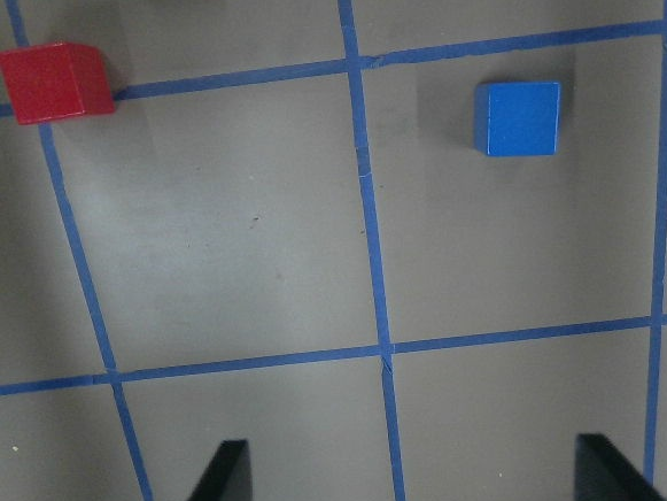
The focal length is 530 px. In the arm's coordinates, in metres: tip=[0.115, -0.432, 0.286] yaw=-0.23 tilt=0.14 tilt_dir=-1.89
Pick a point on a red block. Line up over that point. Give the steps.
Red block: at (54, 81)
Going straight down, the gripper lands at: (389, 244)
Error right in the image: about -0.229 m
Error up in the image: about 0.130 m
Image right, in the arm's axes = (cos(yaw), sin(yaw)) = (cos(-0.23), sin(-0.23)) = (0.974, -0.228)
Image up, in the arm's axes = (-sin(yaw), cos(yaw)) = (0.228, 0.974)
Move = error right * image right + error up * image up = -0.229 * (0.974, -0.228) + 0.130 * (0.228, 0.974) = (-0.193, 0.179) m
Target = tip + move = (0.115, -0.432) + (-0.193, 0.179) = (-0.078, -0.253) m
Length of the move = sqrt((-0.193)^2 + 0.179^2) = 0.263 m
Lined up before moving (within 0.02 m)? 0.263 >= 0.02, so no
